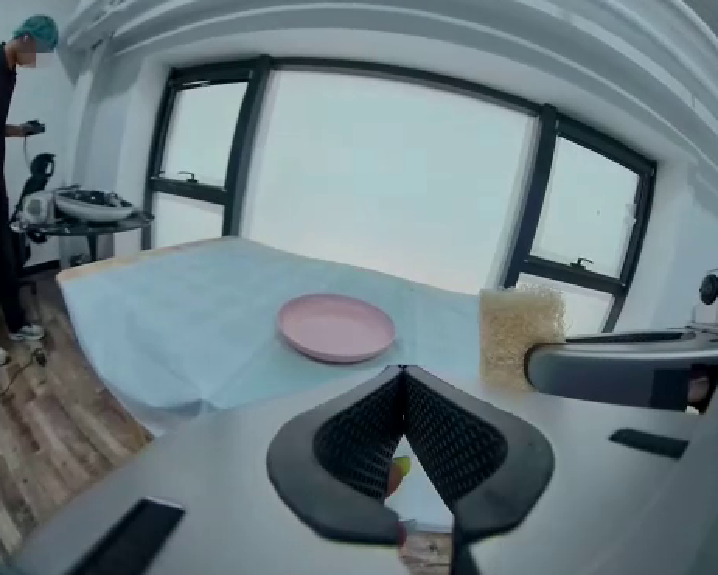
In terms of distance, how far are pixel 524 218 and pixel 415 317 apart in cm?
88.1

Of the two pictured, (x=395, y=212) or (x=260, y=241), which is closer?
(x=395, y=212)

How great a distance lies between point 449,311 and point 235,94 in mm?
1773

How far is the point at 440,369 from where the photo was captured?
17.61 inches

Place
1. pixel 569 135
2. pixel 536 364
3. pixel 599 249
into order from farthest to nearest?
pixel 599 249, pixel 569 135, pixel 536 364

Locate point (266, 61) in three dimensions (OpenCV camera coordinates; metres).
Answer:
(-0.632, -1.311, 1.010)

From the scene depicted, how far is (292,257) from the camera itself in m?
0.980

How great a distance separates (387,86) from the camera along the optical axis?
1.001 m

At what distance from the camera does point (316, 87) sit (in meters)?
1.086

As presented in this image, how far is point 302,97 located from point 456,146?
0.957 m

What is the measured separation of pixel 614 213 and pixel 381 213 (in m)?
1.495

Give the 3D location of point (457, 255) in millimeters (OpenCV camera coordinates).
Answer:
(541, -168, 1203)

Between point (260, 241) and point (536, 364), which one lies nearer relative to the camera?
point (536, 364)

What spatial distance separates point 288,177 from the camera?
50.54 inches

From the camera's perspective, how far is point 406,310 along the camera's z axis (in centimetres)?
68.8

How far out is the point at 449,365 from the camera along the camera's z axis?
0.458m

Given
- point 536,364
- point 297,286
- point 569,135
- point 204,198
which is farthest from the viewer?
point 204,198

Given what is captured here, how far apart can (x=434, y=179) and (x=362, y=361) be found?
3.428ft

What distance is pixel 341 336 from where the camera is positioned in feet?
1.654

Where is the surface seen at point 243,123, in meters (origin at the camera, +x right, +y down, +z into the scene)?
(-0.728, -0.928, 1.147)

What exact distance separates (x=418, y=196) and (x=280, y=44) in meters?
1.169

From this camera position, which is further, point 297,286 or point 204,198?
point 204,198

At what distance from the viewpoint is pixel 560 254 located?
105.5 centimetres
